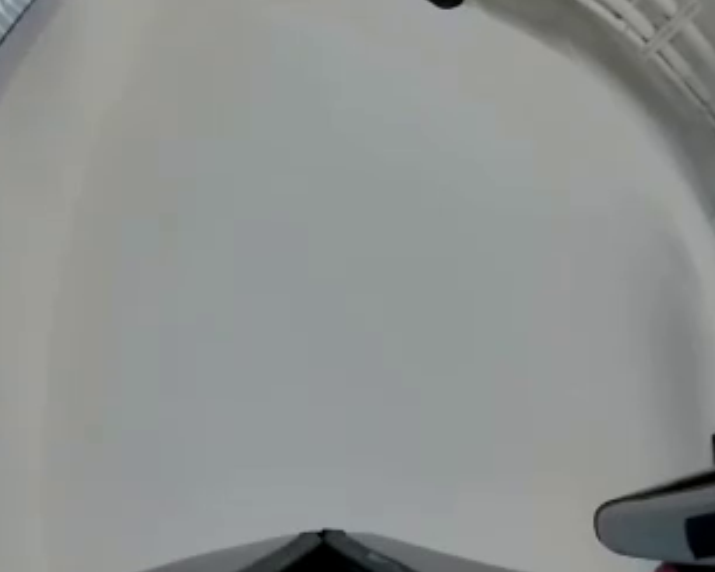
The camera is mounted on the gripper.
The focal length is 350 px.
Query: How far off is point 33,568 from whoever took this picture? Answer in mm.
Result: 242
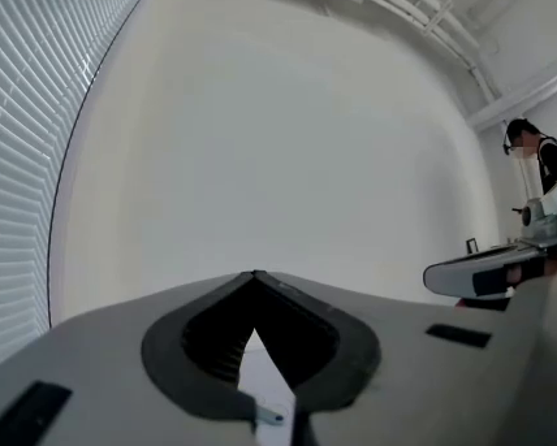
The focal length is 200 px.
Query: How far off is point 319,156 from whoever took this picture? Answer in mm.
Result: 765
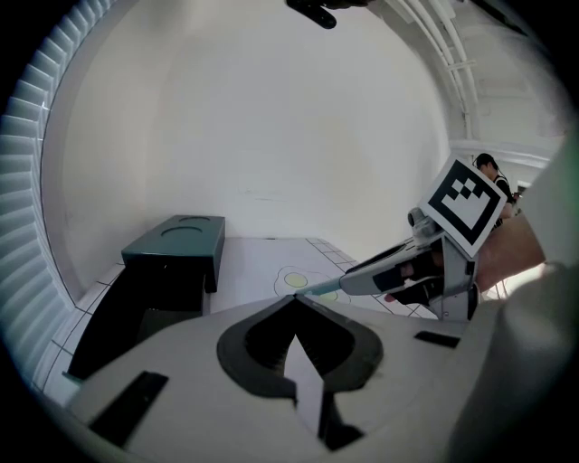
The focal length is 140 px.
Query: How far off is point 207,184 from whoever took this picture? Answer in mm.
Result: 339
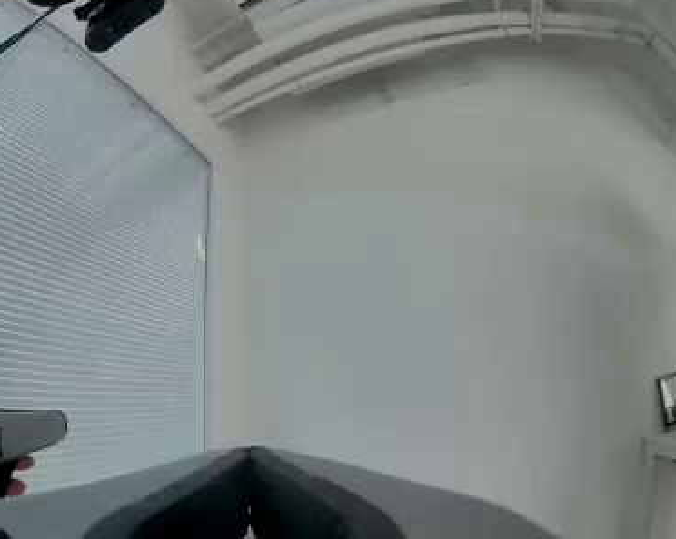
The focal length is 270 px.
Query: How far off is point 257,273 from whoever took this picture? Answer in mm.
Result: 1407
